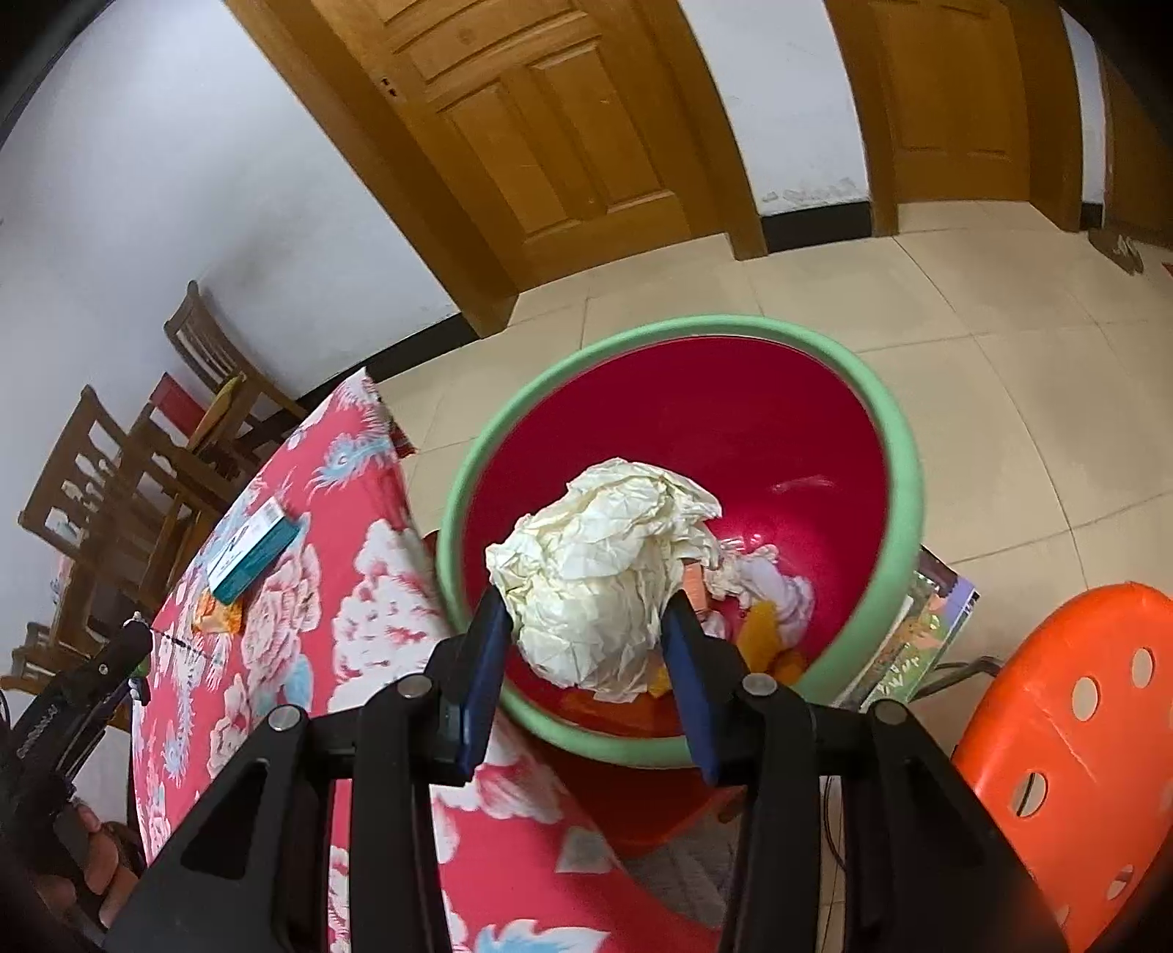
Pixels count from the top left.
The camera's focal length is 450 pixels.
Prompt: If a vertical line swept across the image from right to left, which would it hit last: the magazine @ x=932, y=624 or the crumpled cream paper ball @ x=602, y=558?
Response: the crumpled cream paper ball

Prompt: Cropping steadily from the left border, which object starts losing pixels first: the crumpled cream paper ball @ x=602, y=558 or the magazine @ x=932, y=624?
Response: the crumpled cream paper ball

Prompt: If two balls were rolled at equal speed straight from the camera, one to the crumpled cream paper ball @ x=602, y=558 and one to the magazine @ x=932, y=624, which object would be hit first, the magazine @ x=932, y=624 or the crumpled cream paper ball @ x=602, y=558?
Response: the crumpled cream paper ball

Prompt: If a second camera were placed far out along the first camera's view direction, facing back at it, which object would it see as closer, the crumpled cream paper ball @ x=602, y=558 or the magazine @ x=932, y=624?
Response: the magazine

